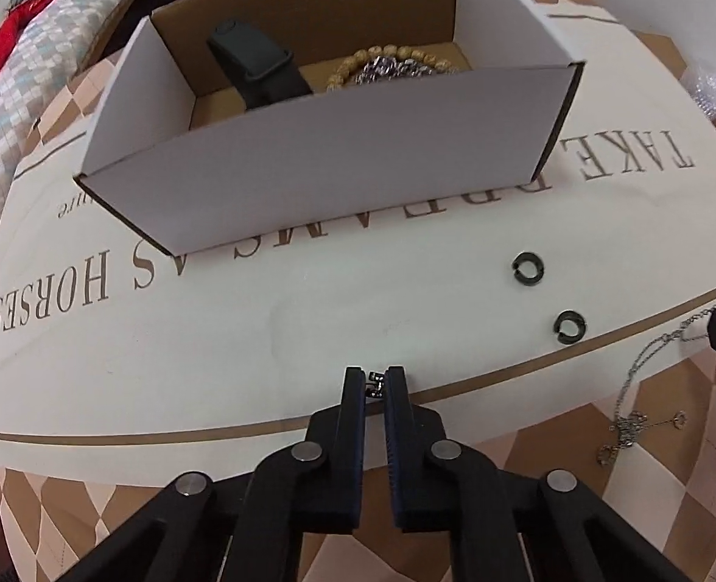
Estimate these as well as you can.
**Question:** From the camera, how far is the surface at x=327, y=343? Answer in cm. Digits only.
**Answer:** 14.5

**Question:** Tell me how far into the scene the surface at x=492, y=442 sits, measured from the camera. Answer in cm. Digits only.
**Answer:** 12.5

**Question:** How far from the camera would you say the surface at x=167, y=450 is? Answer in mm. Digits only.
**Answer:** 138

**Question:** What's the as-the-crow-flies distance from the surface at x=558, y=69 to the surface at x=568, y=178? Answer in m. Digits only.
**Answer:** 0.076

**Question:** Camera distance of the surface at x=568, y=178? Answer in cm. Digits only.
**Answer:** 15.4

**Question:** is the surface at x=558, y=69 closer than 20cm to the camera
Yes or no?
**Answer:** Yes.

